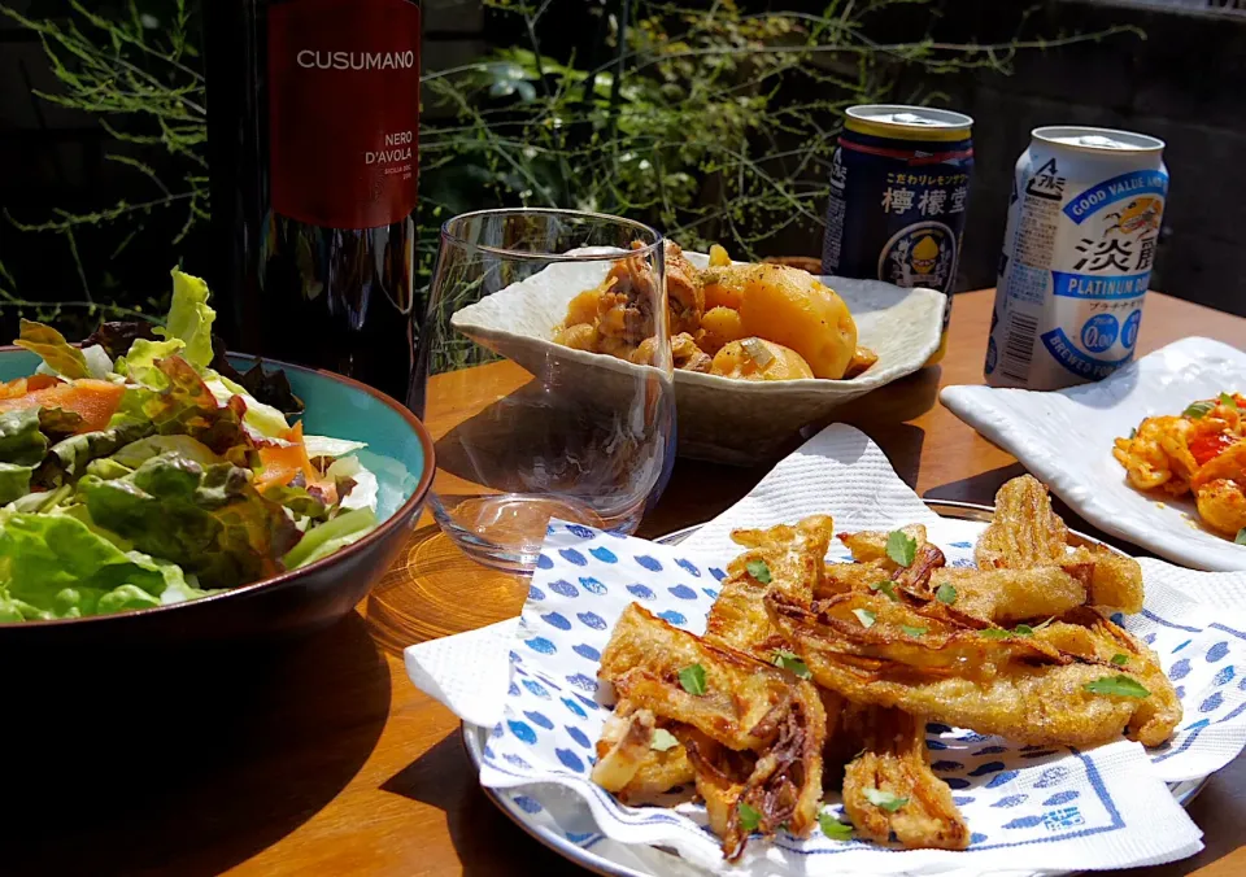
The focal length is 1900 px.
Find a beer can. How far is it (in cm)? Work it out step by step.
Location: (1076, 256)
Opposite edges: (1040, 388), (1107, 129)
Apparent size = √((1107 − 1040)² + (388 − 129)²) = 268 px
Actual size ≈ 12.1 cm
Depth = focal length × actual size / apparent size = 1900 × 12.1 / 268 = 85.8 cm
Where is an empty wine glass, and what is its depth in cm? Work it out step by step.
Location: (540, 382)
Opposite edges: (527, 568), (558, 210)
Apparent size = √((558 − 527)² + (568 − 210)²) = 359 px
Actual size ≈ 12.3 cm
Depth = focal length × actual size / apparent size = 1900 × 12.3 / 359 = 65.1 cm
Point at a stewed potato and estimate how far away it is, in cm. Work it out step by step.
Location: (800, 317)
Opposite edges: (748, 276), (852, 358)
Apparent size = √((852 − 748)² + (358 − 276)²) = 132 px
Actual size ≈ 5.5 cm
Depth = focal length × actual size / apparent size = 1900 × 5.5 / 132 = 79.2 cm
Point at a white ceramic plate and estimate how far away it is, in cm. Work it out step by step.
Location: (715, 397)
Opposite edges: (451, 319), (914, 370)
Apparent size = √((914 − 451)² + (370 − 319)²) = 466 px
Actual size ≈ 18.7 cm
Depth = focal length × actual size / apparent size = 1900 × 18.7 / 466 = 76.2 cm
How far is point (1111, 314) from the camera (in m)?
0.87
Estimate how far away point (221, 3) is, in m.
0.71
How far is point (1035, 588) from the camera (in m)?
0.62
